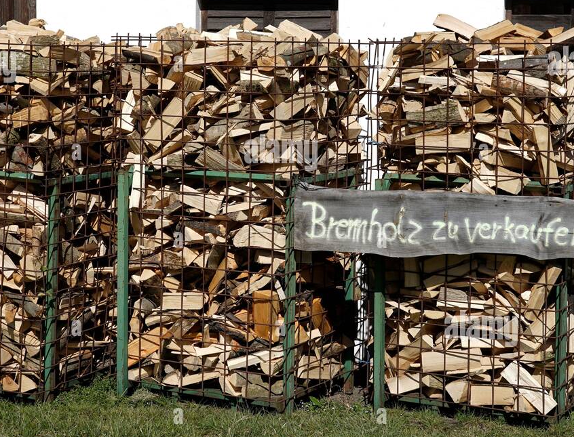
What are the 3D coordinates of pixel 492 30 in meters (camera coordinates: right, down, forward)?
(1.35, -1.23, 6.75)

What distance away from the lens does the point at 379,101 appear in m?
7.09

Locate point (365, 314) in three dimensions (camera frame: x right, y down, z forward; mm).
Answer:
(604, 742, 7993)

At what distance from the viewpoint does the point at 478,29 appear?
737 centimetres

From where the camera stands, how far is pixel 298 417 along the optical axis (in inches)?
271

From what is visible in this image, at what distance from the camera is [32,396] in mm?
7069

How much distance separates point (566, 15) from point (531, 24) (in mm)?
288

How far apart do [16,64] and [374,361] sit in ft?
10.4

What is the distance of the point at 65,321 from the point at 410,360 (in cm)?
242

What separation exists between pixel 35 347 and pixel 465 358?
2.91 m

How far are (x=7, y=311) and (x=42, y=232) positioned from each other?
0.61m

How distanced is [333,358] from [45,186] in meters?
2.38

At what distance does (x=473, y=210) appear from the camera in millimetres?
6579

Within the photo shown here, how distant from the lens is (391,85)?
6932 mm

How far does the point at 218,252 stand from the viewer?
7.05 metres

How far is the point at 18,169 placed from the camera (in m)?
7.01

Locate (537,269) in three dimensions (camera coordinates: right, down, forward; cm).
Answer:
(162, 33, 672)

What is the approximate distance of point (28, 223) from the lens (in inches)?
276
